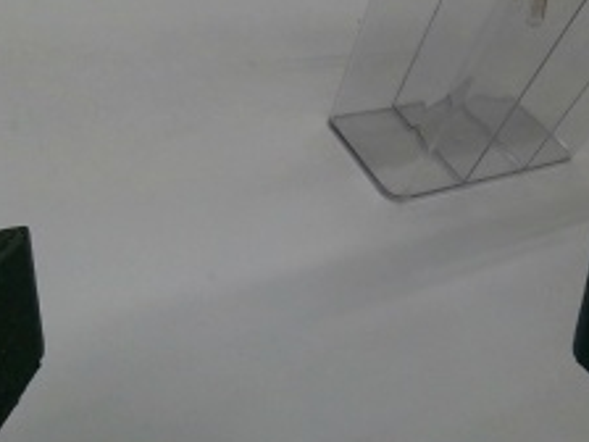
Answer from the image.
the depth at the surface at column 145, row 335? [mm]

Roughly 176 millimetres

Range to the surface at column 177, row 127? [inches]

Roughly 9.7 inches

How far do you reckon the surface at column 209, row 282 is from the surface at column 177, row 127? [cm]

Roughly 8.3 centimetres

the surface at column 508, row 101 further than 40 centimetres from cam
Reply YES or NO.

NO

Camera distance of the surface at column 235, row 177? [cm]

Roughly 23.5 centimetres

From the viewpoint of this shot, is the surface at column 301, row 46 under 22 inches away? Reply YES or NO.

YES

